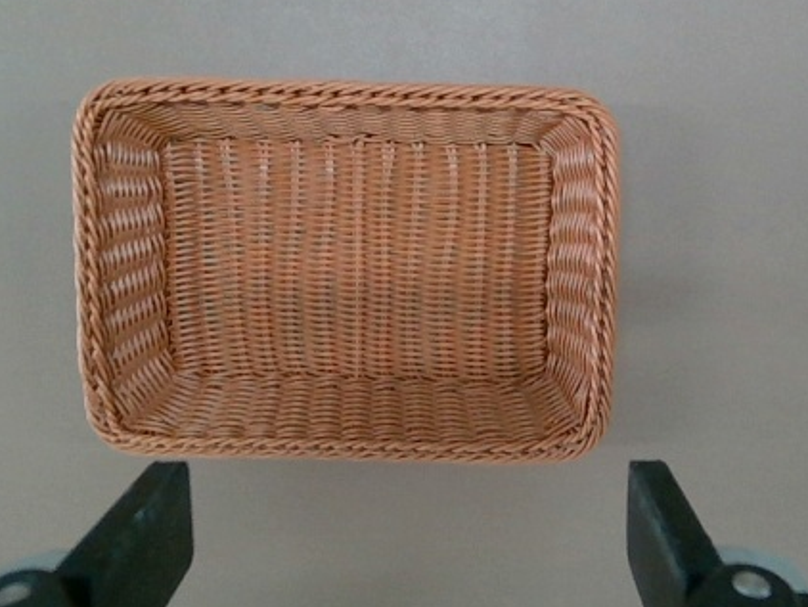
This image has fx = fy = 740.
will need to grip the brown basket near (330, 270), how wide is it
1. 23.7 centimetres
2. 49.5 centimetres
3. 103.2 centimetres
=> 1. 23.7 centimetres
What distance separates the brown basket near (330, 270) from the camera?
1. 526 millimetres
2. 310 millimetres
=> 1. 526 millimetres
